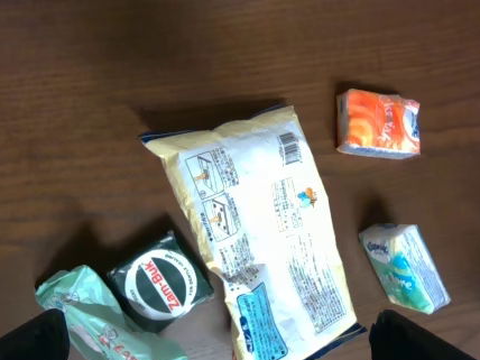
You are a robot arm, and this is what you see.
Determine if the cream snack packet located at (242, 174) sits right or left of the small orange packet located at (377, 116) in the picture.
Left
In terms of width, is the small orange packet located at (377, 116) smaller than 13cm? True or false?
True
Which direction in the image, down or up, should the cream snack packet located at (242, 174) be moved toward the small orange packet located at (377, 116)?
Up
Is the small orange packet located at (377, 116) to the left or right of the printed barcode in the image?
Right
